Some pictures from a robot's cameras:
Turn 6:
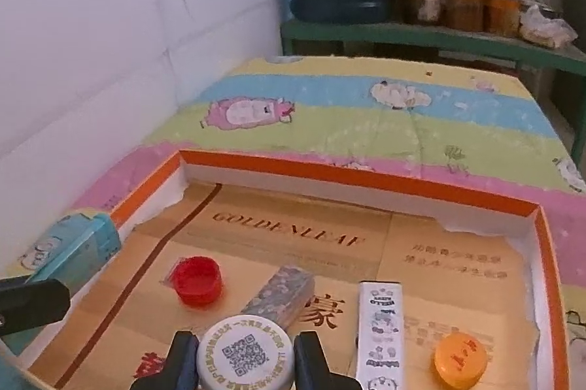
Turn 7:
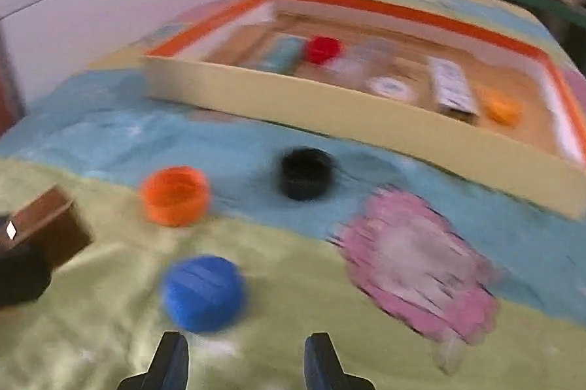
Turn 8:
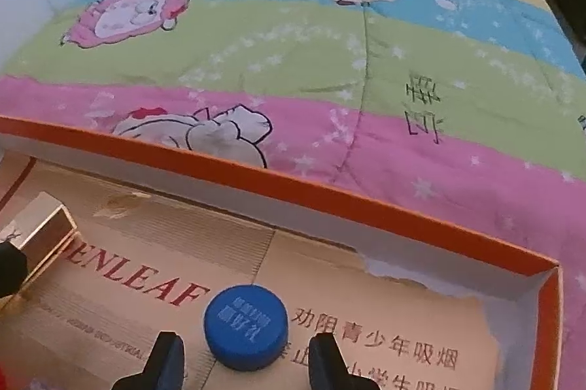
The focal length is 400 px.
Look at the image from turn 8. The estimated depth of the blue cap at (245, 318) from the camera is 0.135 m.
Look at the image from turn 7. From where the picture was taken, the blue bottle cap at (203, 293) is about 0.144 m away.
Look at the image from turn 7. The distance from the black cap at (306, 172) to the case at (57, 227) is 0.120 m.
